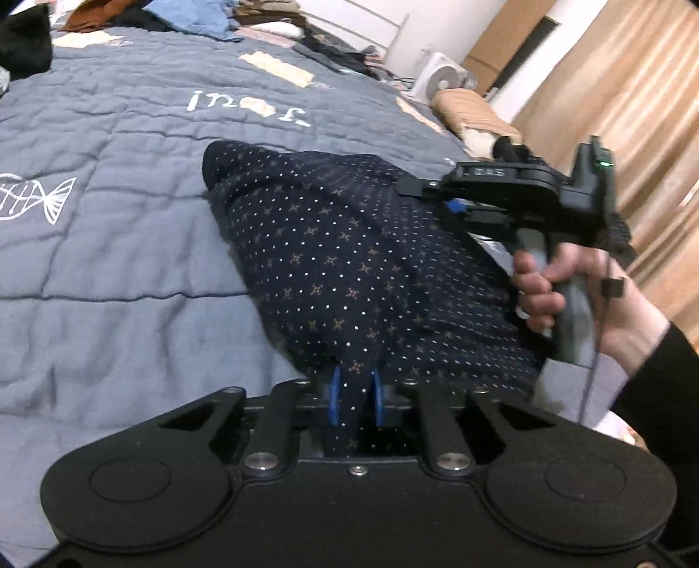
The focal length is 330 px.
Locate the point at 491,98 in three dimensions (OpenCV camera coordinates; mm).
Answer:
(812, -1161, 1640)

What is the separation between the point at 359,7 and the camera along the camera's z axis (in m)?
1.255

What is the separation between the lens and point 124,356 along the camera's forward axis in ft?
0.456

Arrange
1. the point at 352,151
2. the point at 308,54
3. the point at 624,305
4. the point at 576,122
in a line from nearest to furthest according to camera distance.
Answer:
the point at 624,305
the point at 352,151
the point at 308,54
the point at 576,122

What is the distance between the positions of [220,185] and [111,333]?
137mm

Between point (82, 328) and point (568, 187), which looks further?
point (568, 187)

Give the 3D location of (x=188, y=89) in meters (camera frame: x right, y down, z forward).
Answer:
(-0.254, -0.294, 0.370)

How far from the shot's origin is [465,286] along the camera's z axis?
24.1 cm

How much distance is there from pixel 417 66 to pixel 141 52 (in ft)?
5.829

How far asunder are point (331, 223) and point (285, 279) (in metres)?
0.045

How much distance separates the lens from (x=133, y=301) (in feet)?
0.528

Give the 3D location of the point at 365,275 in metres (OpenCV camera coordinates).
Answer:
(0.004, -0.007, 0.183)

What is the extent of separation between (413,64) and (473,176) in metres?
1.995

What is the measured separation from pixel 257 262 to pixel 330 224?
5.0 cm

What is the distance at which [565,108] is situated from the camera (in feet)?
3.988

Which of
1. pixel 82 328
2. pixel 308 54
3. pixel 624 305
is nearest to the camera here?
pixel 82 328

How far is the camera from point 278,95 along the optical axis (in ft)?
1.644

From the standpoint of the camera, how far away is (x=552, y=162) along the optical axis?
1.316 metres

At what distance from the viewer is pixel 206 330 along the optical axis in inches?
6.92

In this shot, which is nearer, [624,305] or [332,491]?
[332,491]

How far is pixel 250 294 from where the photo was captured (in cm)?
21.0

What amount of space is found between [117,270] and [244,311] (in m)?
0.091

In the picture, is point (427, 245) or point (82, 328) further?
point (427, 245)
